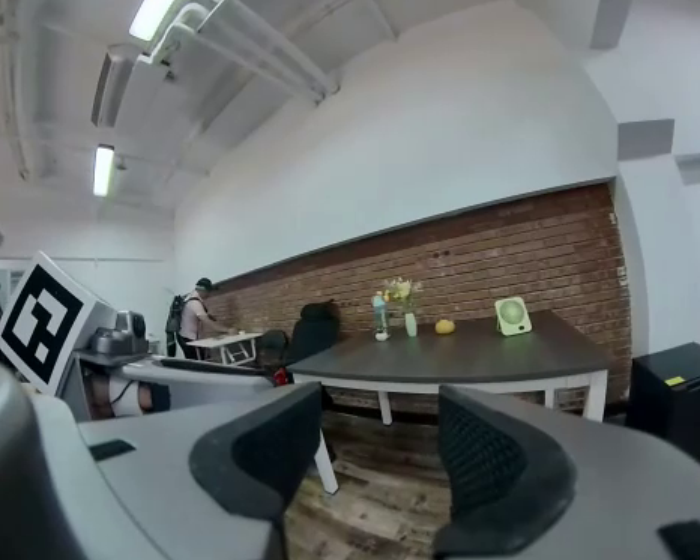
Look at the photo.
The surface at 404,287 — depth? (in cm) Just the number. 122.6
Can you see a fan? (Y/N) Y
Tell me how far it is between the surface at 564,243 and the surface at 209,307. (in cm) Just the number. 413.1
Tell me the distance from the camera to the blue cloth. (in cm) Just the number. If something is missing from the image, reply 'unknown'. unknown
